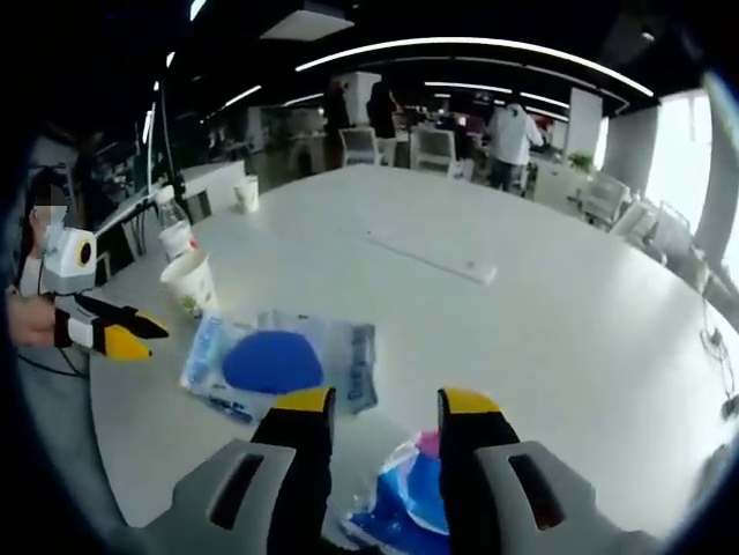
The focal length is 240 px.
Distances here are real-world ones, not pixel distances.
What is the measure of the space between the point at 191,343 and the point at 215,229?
39.8 centimetres

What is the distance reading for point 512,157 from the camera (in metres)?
1.984

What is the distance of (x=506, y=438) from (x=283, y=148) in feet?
17.589

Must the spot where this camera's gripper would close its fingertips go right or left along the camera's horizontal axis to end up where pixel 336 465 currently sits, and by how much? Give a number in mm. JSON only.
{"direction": "left", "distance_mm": 48}

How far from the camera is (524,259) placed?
39.9cm

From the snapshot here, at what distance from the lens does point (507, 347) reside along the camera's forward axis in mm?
249

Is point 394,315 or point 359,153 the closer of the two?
point 394,315

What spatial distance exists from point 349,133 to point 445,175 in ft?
3.785

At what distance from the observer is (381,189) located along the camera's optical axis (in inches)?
27.95

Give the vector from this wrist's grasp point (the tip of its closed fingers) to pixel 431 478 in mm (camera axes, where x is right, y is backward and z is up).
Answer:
(25, -6, -87)

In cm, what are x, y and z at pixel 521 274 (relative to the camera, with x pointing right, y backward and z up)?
(23.3, -36.2, 1.3)

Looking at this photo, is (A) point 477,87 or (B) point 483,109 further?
(A) point 477,87

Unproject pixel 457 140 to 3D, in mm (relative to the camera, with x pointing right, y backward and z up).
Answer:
(798, -2177, 1490)

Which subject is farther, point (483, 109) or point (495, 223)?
point (483, 109)

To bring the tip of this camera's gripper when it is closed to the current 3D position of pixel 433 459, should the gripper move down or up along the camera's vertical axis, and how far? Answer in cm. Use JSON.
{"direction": "down", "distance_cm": 7.7}

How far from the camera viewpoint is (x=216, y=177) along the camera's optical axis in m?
1.478

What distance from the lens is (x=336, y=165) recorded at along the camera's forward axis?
307.1cm

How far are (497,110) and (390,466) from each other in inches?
111.27

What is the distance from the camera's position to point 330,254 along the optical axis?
0.401 meters

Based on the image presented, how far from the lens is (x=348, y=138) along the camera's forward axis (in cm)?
239.3

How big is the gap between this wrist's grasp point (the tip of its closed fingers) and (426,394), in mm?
99

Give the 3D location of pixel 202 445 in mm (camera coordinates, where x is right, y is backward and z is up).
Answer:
(-169, -144, -154)

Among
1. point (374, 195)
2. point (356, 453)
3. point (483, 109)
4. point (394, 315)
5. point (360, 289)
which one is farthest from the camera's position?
point (483, 109)

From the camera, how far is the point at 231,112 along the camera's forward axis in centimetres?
315.3

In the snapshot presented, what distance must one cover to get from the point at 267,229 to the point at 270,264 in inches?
6.10

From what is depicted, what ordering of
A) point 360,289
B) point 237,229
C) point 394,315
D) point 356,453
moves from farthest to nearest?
1. point 237,229
2. point 360,289
3. point 394,315
4. point 356,453

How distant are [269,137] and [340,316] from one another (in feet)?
16.926
